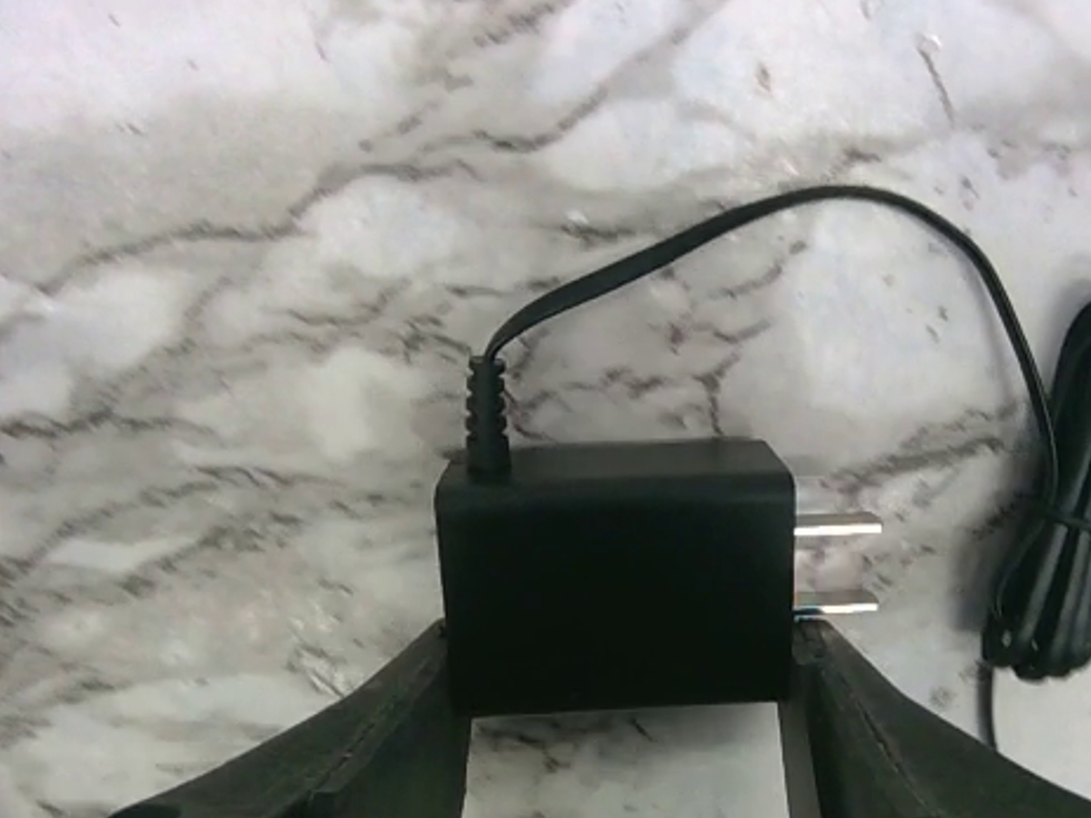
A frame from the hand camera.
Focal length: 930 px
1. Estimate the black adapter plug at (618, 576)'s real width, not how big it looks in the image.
1.9 in
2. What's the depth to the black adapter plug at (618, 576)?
5.2 in
